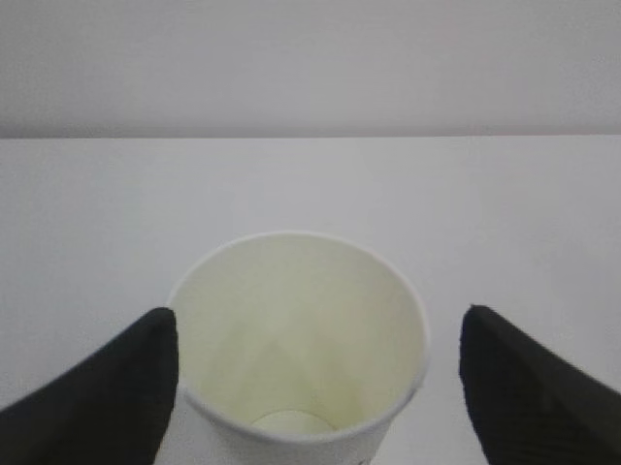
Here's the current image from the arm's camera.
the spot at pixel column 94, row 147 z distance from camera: 48.9 centimetres.
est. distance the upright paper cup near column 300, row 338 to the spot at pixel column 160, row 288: 14.2 centimetres.
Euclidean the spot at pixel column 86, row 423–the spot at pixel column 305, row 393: 19.1 centimetres.
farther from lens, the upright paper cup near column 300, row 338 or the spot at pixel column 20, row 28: The spot at pixel column 20, row 28.
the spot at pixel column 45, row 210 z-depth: 39.6 centimetres.
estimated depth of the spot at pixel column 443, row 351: 30.0 centimetres.
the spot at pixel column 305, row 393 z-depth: 25.2 centimetres.
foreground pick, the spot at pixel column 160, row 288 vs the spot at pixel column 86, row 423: The spot at pixel column 86, row 423.
